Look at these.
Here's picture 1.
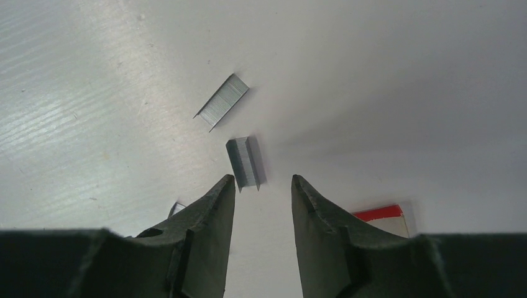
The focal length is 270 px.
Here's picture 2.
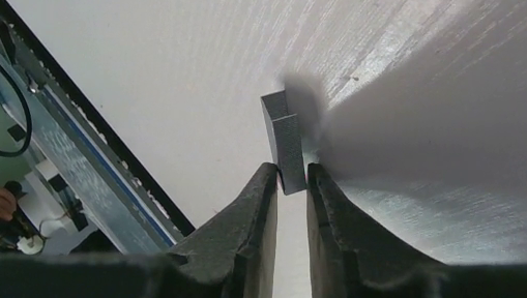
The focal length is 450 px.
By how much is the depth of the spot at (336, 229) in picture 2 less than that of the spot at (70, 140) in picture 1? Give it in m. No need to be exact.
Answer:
0.09
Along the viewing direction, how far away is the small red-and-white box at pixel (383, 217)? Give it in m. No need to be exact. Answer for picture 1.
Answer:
0.17
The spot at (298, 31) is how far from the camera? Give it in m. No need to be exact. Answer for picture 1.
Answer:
0.14
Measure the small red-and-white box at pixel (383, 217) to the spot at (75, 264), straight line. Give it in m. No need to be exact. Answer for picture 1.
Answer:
0.17
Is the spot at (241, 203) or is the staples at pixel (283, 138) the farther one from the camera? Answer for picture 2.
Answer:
staples at pixel (283, 138)
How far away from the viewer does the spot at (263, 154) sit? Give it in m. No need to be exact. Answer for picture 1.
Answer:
0.17
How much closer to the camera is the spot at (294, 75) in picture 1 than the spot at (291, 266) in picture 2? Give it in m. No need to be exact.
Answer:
0.08
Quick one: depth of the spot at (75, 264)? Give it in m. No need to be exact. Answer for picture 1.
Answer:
0.03
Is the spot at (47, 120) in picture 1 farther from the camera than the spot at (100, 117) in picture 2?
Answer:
No
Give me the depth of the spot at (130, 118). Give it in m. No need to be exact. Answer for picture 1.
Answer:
0.17
